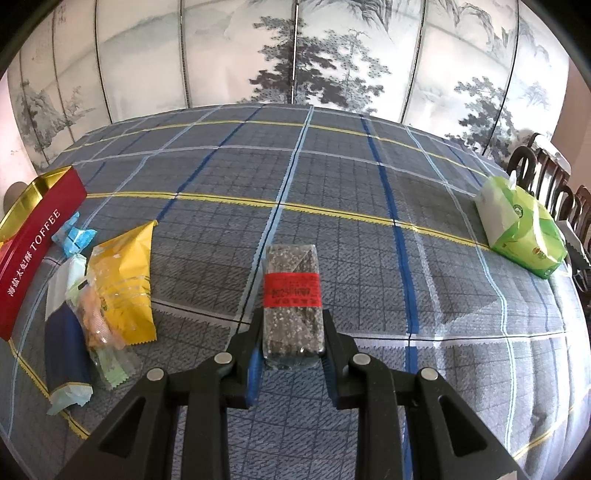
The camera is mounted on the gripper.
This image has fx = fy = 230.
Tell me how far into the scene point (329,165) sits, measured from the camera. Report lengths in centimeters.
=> 24.2 centimeters
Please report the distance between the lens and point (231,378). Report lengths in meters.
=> 0.068 meters
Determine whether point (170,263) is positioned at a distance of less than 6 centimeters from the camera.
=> nope
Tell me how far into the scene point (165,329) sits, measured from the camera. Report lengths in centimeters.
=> 11.9 centimeters
